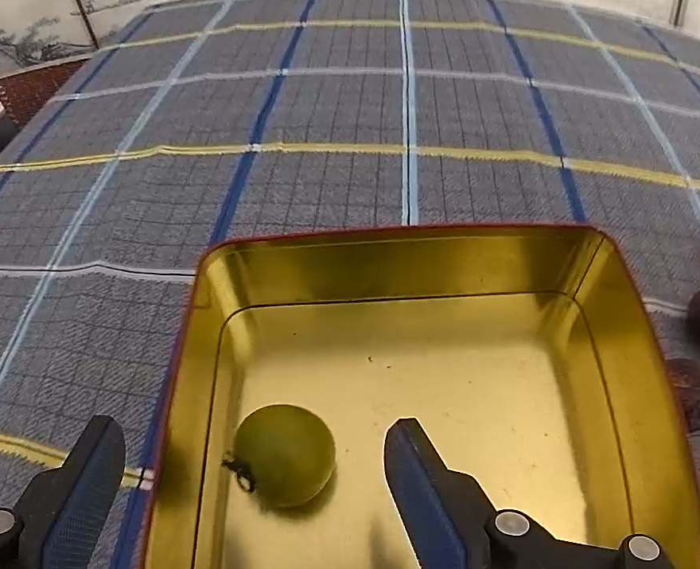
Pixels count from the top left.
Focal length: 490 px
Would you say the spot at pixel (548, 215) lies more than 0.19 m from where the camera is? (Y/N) Y
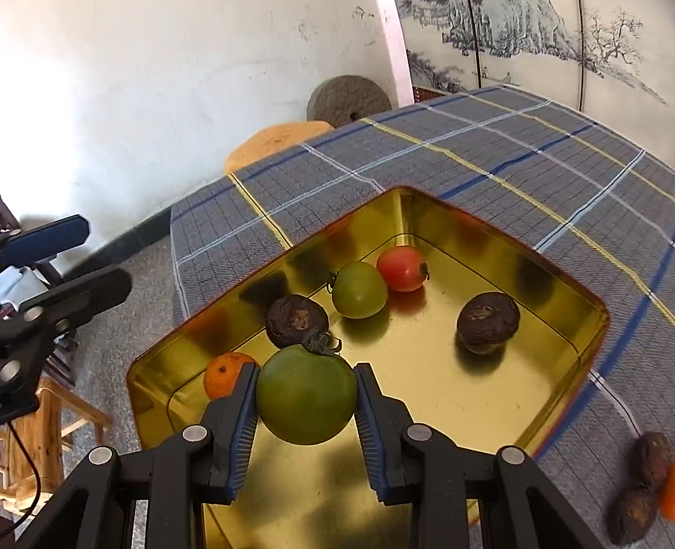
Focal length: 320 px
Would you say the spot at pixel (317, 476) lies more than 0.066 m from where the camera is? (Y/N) Y
